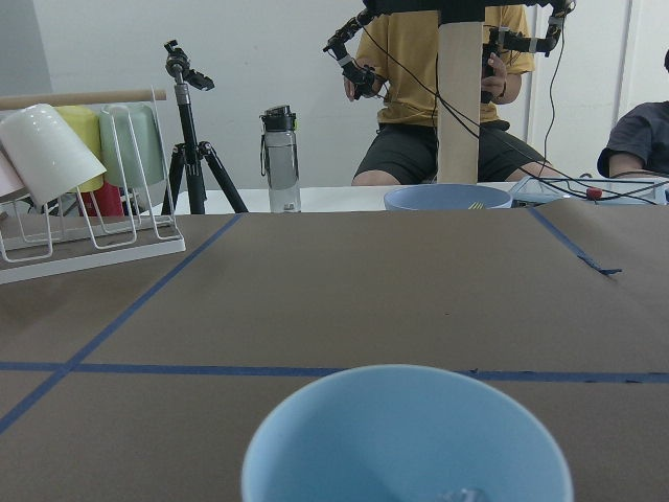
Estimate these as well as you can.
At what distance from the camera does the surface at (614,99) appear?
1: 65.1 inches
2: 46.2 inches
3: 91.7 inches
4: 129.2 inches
3
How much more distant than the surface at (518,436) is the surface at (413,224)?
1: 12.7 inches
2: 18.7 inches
2
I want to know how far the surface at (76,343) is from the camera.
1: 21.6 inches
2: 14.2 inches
2
